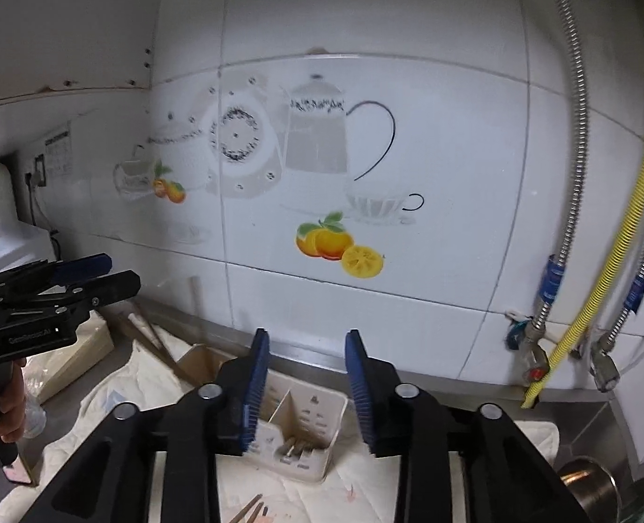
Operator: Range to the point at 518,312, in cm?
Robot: 26.1 centimeters.
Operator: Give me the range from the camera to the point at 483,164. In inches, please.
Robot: 8.7 inches.
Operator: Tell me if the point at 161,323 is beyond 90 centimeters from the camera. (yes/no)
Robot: No.
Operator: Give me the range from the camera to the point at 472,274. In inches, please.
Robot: 10.4 inches.
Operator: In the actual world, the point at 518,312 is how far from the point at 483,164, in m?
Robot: 0.163 meters.
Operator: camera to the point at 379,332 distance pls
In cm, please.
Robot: 32.2 centimeters.
